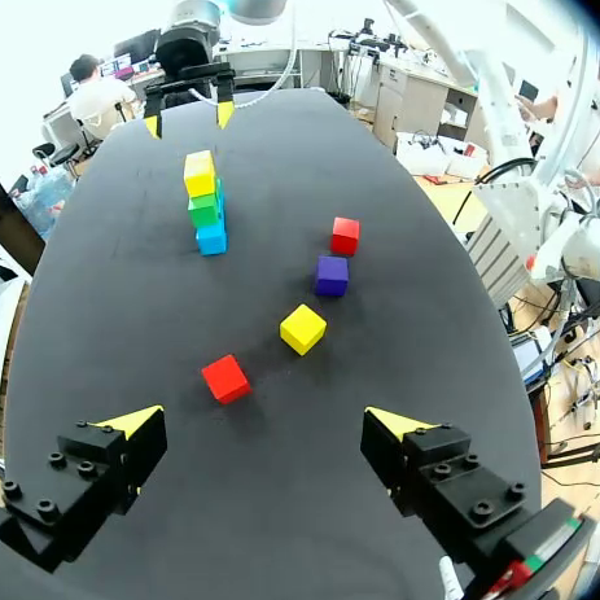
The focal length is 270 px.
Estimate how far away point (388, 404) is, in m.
0.23
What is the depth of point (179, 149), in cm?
48.0
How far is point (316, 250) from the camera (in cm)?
31.8
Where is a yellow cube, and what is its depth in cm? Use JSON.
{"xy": [300, 331], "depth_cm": 23.9}
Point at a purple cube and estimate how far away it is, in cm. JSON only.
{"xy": [332, 267], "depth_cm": 26.9}
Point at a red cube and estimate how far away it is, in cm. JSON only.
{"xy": [228, 384], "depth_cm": 22.0}
